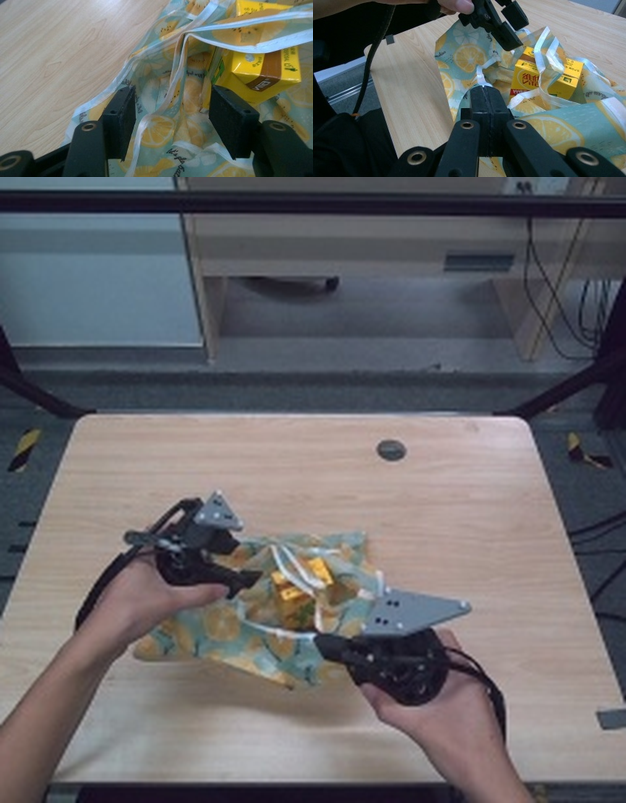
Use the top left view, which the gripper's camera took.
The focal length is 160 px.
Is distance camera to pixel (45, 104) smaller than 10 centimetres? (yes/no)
No

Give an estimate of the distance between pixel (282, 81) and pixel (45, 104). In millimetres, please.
About 255 millimetres

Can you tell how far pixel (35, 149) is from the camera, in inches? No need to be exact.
About 8 inches

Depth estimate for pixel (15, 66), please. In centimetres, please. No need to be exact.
About 24 centimetres

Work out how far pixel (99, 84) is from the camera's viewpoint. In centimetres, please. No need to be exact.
About 22 centimetres

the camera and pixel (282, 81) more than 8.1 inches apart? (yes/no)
No

